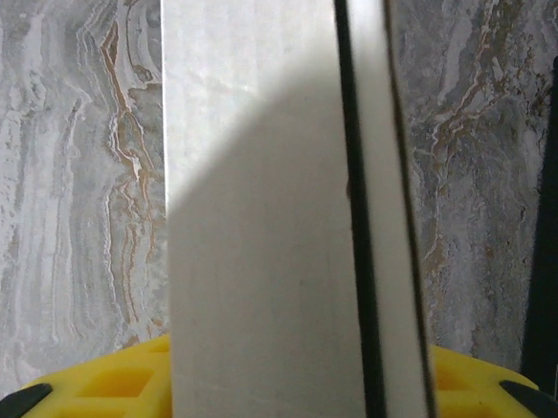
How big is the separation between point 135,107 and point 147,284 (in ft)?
0.274

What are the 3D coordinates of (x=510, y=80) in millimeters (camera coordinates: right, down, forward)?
(157, -87, 252)

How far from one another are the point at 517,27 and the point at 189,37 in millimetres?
289

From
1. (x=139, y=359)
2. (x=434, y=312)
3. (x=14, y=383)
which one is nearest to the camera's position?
(x=139, y=359)

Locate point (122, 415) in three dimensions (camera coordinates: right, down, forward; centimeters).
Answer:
(-2.4, 3.2, 5.7)

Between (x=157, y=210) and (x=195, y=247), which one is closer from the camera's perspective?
(x=195, y=247)

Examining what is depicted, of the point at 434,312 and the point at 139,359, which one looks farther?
the point at 434,312

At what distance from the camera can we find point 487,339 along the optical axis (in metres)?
0.224

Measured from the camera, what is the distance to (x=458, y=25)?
24.4cm

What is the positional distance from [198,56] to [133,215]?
129mm

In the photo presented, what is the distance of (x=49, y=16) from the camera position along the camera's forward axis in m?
0.167

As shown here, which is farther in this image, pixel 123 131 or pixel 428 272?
pixel 428 272

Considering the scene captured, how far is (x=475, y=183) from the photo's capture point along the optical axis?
233 millimetres

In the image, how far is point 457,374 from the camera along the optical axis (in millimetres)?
68

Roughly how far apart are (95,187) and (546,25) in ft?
1.047

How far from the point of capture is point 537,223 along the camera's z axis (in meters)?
0.245

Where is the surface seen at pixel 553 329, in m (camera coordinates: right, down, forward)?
(0.157, 0.069, 0.216)

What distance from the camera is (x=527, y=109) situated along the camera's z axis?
254 millimetres

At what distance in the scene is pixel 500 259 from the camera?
233mm

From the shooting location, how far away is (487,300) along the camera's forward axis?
0.227 metres

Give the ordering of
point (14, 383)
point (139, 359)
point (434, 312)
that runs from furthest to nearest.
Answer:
point (434, 312) → point (14, 383) → point (139, 359)

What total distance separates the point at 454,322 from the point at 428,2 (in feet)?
0.655

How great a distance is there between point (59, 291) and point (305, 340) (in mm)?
145
